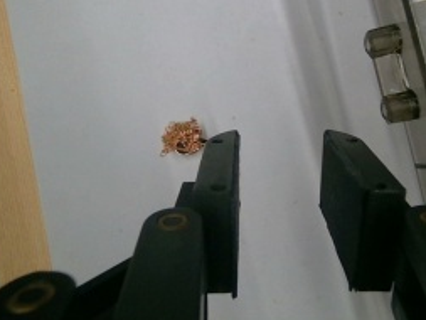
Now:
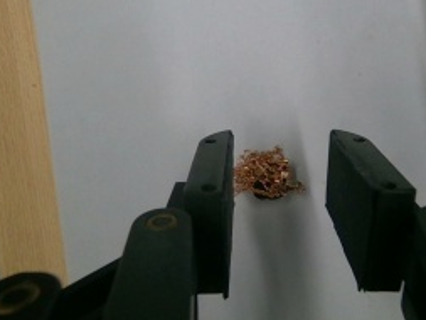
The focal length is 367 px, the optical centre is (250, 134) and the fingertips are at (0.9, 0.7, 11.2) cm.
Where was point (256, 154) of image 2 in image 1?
[178, 124]
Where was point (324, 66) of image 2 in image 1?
[222, 60]
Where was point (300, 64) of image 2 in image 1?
[206, 60]
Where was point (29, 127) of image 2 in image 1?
[8, 122]
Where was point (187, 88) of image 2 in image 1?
[128, 82]
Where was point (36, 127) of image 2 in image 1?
[14, 121]
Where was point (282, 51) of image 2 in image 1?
[193, 52]
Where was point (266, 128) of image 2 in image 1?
[185, 106]
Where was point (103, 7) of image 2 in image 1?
[64, 29]
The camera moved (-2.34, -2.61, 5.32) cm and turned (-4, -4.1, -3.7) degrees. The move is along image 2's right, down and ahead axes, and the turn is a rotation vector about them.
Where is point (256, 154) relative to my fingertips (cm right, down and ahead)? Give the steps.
Match in image 1: (178, 124)
Lens distortion: small
Corrected for the turn = (178, 124) rotated by (4, 4.1, 3.7) degrees = (206, 95)
Parallax in y = 95 - 154 = -59 px
Pixels from centre = 95 - 134 = -39 px
Depth = (focal length · move down - pixels from centre · move ahead) / parallax = (367 · (-2.61) - (-39) · 5.32) / (-59) = (-957.87 - (-207.48)) / (-59) = -750.39 / (-59) = 12.7 cm
Right of the camera = (x - centre x) · depth / focal length = (256 - 250) · 12.7 / 367 = 0.2 cm
Down from the camera = (y - centre y) · depth / focal length = (154 - 134) · 12.7 / 367 = 0.7 cm
From the fingertips = (right, down, depth) - fingertips = (0.2, 0.7, 12.7) - (0.9, 0.7, 11.2) = (-0.7, 0.0, 1.5) cm
Between the fingers? maybe
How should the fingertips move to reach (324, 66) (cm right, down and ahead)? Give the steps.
Match in image 1: (222, 60)
Lens distortion: small
Corrected for the turn = (222, 60) rotated by (4, 4.1, 3.7) degrees = (254, 32)
Parallax in x = 254 - 324 = -70 px
Pixels from centre = 254 - 250 = 4 px
Depth = (focal length · move right - pixels from centre · move ahead) / parallax = (367 · (-2.34) - 4 · 5.32) / (-70) = (-858.78 - 21.28) / (-70) = -880.06 / (-70) = 12.6 cm
Right of the camera = (x - centre x) · depth / focal length = (324 - 250) · 12.6 / 367 = 2.5 cm
Down from the camera = (y - centre y) · depth / focal length = (66 - 134) · 12.6 / 367 = -2.3 cm
From the fingertips = (right, down, depth) - fingertips = (2.5, -2.3, 12.6) - (0.9, 0.7, 11.2) = (1.6, -3.0, 1.4) cm
Between the fingers? no
